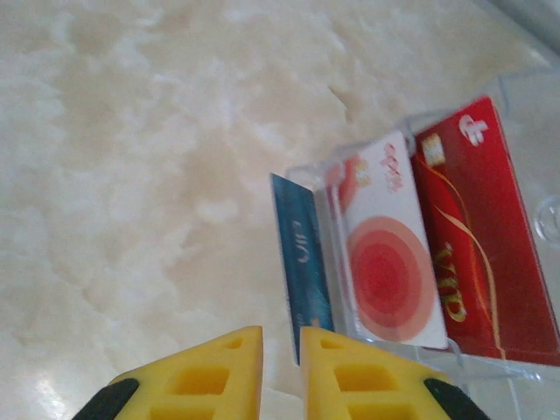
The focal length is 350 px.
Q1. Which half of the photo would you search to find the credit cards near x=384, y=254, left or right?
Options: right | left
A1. right

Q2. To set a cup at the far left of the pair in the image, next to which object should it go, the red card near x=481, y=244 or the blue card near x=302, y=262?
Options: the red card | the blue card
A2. the blue card

